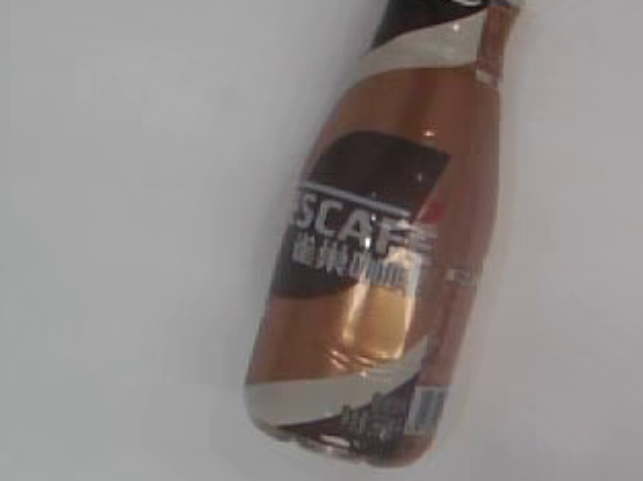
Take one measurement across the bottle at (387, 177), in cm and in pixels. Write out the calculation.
Real size ≈ 5.3 cm
Opposite edges: (310, 157), (495, 206)
Size in pixels = sqrt((495 - 310)^2 + (206 - 157)^2) = 191 px
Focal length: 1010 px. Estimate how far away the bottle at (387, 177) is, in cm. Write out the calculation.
Distance from the camera = focal length * real size / size in pixels = 1010 * 5.3 / 191 = 28.0 cm
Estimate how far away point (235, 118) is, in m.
0.313
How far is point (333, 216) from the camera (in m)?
0.265
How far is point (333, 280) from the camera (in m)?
0.265
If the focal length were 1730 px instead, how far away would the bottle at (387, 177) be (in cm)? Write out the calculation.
Distance from the camera = focal length * real size / size in pixels = 1730 * 5.3 / 191 = 48.0 cm
